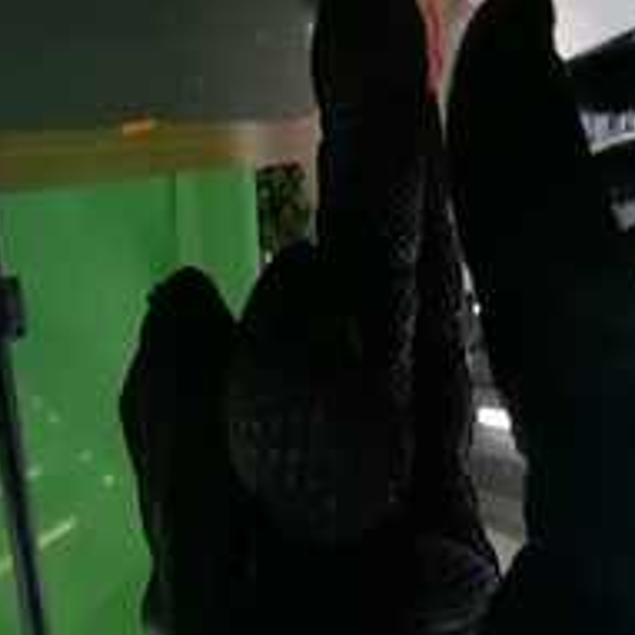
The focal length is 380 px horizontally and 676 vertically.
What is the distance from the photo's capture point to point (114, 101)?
0.684ft

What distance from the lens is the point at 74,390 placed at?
3.515 feet

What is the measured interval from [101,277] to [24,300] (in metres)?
0.19

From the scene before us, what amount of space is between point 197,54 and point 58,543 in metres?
1.17

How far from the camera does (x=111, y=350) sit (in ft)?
3.76

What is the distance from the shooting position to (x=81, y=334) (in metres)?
1.08

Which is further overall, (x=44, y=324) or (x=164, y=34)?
(x=44, y=324)

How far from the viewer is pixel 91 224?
110.9 cm

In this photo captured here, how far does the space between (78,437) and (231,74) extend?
1108 mm

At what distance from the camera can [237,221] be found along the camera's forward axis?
146.1cm

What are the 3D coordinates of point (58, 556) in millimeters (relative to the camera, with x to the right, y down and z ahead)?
(-731, 380, 1042)

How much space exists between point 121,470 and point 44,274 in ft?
1.29

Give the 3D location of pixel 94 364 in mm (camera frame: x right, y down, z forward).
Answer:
(-667, 78, 1110)

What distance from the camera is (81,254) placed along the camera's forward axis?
108.7 cm

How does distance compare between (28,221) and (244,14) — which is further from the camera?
(28,221)

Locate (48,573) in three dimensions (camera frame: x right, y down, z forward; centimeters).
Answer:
(-74.8, 40.0, 102.6)

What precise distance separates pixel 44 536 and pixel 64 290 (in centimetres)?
38.6

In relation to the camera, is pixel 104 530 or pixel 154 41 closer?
pixel 154 41

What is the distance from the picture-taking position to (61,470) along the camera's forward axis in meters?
1.05

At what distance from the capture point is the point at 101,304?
1127 mm

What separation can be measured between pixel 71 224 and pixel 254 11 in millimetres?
1136
